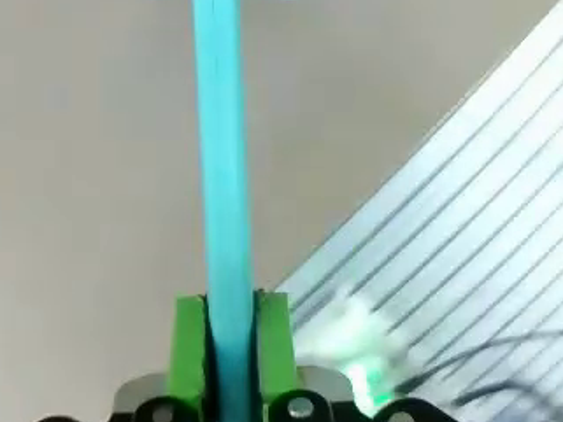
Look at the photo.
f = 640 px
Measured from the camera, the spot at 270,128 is 44 centimeters away.
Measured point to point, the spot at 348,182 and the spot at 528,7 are 18 centimeters apart.
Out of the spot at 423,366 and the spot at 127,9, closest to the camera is the spot at 127,9.
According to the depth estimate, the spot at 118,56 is 42 centimeters from the camera.
